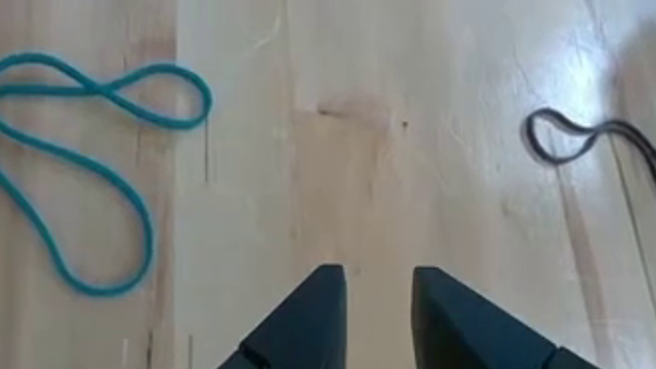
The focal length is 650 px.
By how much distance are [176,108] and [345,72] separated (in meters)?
0.076

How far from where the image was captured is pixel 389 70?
0.283m

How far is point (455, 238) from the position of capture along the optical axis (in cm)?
26.4

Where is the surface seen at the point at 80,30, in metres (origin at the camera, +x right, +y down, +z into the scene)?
(-0.086, -0.054, 0.228)

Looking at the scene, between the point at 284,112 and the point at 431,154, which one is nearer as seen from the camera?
the point at 284,112

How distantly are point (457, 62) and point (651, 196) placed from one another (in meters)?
0.123

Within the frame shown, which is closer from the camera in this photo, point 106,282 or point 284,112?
point 106,282

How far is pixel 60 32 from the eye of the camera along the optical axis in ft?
0.737

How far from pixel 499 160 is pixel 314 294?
8.46 inches

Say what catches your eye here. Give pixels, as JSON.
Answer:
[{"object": "teal band", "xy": [76, 162]}]

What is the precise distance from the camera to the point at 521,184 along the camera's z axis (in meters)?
0.291

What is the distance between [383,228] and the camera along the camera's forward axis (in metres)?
0.251

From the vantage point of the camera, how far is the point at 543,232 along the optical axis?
11.26 inches

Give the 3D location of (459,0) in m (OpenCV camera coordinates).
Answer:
(0.065, -0.090, 0.321)

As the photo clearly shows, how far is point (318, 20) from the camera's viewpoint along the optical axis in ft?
0.906

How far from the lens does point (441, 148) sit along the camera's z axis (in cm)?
27.9

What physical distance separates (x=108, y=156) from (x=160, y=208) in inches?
0.95

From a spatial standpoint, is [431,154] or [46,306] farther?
[431,154]
